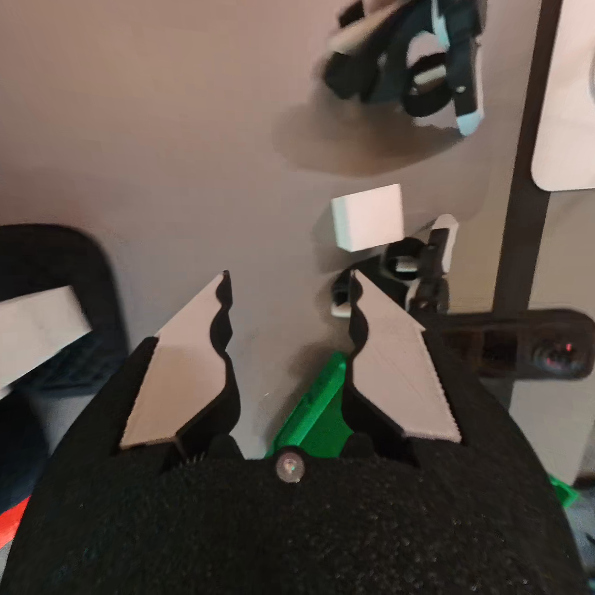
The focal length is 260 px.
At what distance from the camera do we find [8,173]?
0.773ft

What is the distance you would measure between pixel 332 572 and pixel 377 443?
0.109ft

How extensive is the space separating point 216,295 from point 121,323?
0.758 ft

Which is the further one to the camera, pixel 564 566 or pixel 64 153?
pixel 64 153

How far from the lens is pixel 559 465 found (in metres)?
0.42

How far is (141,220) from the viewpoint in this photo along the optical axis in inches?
10.20

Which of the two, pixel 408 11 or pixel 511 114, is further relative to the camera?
pixel 511 114

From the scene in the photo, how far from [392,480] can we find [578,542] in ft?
10.10

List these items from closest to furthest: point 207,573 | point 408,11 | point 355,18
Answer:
point 207,573
point 408,11
point 355,18

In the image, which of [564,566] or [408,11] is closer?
[564,566]

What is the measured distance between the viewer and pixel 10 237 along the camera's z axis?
0.773 ft

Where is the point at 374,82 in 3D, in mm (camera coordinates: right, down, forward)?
(65, -183, 226)

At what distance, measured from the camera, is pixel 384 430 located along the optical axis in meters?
0.07

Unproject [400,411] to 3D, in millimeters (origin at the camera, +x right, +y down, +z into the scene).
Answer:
(26, 29, 67)

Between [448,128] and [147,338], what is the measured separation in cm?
32.5

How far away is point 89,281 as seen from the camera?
252 millimetres

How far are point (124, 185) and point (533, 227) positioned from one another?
0.44 m

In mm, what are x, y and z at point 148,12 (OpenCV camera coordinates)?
(-124, -236, 216)

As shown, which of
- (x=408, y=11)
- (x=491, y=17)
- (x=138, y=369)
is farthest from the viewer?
(x=491, y=17)

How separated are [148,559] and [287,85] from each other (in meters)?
0.31

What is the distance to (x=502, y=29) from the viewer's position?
0.25 m

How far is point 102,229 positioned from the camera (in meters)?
0.26

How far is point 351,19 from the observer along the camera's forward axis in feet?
0.73
